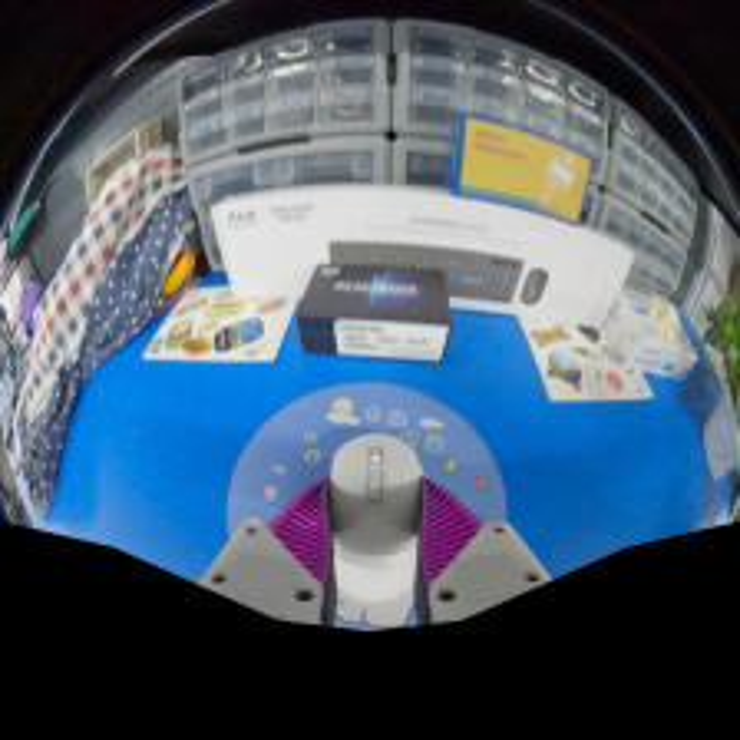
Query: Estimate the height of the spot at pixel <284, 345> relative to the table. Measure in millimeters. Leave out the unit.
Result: 0
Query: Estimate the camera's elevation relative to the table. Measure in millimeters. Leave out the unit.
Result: 216
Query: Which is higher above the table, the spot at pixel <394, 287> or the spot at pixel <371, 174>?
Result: spot at pixel <371, 174>
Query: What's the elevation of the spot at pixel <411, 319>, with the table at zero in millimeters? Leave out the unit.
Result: 50
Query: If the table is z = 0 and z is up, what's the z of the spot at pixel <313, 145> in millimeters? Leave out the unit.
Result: 187
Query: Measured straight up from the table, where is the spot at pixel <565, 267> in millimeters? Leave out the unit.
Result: 87
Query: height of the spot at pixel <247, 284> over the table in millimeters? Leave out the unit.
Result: 26
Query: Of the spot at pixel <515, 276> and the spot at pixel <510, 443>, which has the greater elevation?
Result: spot at pixel <515, 276>
